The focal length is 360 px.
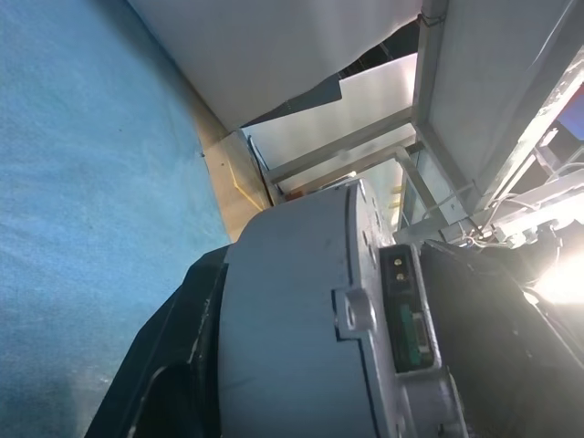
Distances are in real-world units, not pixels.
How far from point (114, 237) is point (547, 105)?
0.496 meters

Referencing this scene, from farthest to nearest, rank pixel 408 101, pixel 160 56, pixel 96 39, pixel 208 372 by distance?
pixel 408 101, pixel 160 56, pixel 96 39, pixel 208 372

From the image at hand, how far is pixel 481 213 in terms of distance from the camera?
32.39 inches

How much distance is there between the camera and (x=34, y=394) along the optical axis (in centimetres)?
12.3

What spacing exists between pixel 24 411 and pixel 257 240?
0.352 feet

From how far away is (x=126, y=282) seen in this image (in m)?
0.199

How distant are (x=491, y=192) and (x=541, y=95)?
337 millimetres

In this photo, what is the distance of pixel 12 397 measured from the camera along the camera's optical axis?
11.6 cm

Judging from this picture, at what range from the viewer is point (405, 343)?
6.9cm

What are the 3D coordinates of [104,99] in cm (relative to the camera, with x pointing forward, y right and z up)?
(26.9, -14.3, 9.2)

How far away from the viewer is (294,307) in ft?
0.215

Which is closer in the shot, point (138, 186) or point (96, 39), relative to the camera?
point (138, 186)

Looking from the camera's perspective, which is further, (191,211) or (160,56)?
(160,56)

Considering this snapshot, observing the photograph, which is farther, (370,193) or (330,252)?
(370,193)

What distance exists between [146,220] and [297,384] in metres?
0.217

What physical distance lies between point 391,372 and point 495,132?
0.624 m

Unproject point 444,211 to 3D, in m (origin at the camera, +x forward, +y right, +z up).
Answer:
(0.918, 0.390, 0.025)

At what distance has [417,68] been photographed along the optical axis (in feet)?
2.425

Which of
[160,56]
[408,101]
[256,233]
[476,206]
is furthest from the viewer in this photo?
[408,101]

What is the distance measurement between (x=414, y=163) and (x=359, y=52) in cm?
49.0

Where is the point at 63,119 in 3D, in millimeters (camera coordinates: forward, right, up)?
(210, -136, 61)

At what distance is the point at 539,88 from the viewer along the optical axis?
0.423 meters

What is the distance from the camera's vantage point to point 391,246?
0.275 ft
